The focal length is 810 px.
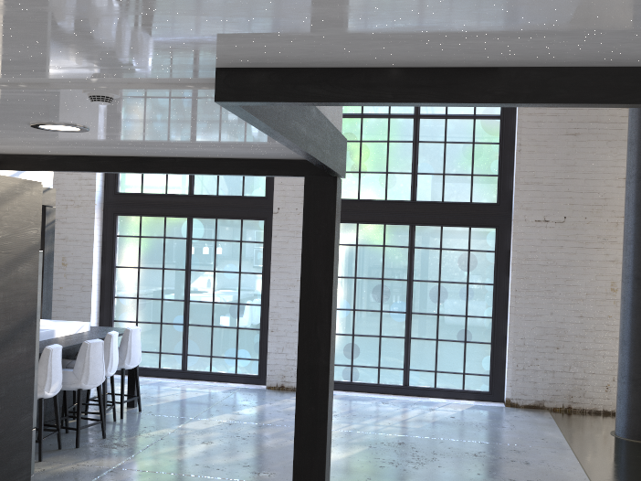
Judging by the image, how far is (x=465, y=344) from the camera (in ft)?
34.1

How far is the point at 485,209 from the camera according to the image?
10323 millimetres

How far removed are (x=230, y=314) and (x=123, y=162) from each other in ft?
22.7

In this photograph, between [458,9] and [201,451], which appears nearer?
[458,9]

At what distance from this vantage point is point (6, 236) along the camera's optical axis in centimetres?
452

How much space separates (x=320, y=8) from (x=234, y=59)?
0.47 m

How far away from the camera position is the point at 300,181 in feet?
34.3

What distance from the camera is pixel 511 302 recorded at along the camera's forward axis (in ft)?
32.8

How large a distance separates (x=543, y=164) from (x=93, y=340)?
19.0 ft

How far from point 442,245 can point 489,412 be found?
2204 mm

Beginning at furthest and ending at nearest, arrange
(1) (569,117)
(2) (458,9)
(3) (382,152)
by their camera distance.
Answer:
(3) (382,152)
(1) (569,117)
(2) (458,9)

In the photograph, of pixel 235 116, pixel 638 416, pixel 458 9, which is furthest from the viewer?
pixel 638 416

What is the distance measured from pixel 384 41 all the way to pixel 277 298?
8.90 meters

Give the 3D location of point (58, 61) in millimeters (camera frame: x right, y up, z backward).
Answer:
(-642, 438, -1980)

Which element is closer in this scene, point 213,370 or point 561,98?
point 561,98

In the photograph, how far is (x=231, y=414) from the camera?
8791 millimetres

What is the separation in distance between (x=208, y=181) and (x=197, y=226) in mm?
627

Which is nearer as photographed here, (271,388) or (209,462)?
(209,462)

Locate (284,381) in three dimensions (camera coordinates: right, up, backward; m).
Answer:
(-0.47, -1.83, -10.45)

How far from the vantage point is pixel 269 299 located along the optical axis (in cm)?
1050

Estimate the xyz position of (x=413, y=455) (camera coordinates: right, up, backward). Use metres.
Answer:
(0.84, -1.96, -7.37)

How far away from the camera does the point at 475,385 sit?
10364 millimetres

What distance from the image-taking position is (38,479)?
20.1ft
